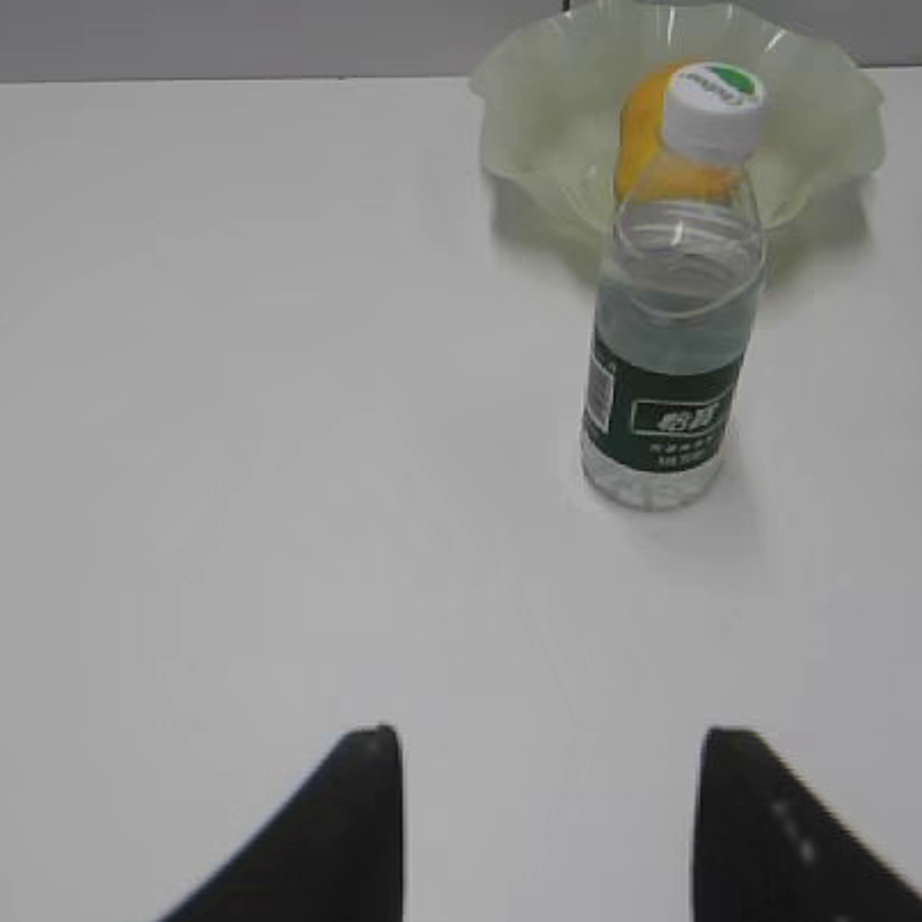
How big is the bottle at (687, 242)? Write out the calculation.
Physical span ≈ 16.9 cm
Endpoints: (635, 507), (723, 65)
Span in pixels = √((723 - 635)² + (507 - 65)²) = 451 px
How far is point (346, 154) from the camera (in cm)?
62.5
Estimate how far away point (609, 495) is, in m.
0.46
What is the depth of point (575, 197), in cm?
54.7
